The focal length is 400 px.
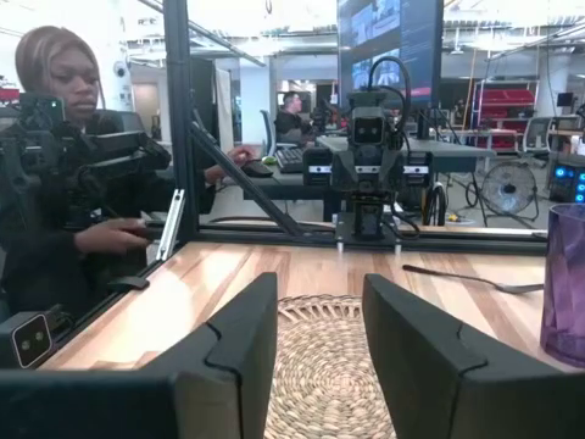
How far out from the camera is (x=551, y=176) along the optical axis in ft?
15.270

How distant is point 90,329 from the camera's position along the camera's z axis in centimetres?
46.2

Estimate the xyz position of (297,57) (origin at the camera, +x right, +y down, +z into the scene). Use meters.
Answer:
(0.064, -2.026, 4.961)

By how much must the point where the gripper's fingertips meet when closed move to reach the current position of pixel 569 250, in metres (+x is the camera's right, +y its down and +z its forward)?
(0.259, 0.011, 0.273)

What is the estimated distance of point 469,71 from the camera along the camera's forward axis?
4.877 metres

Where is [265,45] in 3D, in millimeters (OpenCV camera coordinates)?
(-342, -2140, 4861)

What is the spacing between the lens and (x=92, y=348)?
0.424 metres

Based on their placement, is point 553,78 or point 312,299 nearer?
point 312,299

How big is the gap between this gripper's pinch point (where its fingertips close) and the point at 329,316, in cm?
40.0

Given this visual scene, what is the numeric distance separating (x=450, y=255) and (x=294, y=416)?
1.619 feet

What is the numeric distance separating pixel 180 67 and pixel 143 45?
472.5 cm

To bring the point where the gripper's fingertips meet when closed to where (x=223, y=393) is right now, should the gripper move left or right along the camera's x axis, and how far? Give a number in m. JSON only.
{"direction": "left", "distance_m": 0.017}

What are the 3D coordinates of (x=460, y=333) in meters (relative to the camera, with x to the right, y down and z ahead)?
(0.030, 0.020, 0.071)

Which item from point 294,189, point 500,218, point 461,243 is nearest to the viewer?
point 461,243

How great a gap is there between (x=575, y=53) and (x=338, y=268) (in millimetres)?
5743

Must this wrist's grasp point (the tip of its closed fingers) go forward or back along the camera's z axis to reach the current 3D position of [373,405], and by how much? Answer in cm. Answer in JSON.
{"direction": "forward", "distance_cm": 22.8}

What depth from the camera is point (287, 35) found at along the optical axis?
15.867ft

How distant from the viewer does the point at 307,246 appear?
29.85 inches

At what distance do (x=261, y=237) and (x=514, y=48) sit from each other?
5.335 meters

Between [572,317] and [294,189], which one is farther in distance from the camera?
[294,189]

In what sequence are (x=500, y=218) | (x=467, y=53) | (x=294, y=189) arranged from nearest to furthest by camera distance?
(x=294, y=189) → (x=500, y=218) → (x=467, y=53)

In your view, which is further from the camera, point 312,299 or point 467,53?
point 467,53

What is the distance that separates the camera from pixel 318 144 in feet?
1.989

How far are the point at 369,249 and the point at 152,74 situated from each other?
472.8 centimetres

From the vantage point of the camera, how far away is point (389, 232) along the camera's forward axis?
2.493 feet

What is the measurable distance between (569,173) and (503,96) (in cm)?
115.8

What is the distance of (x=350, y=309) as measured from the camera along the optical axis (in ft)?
1.678
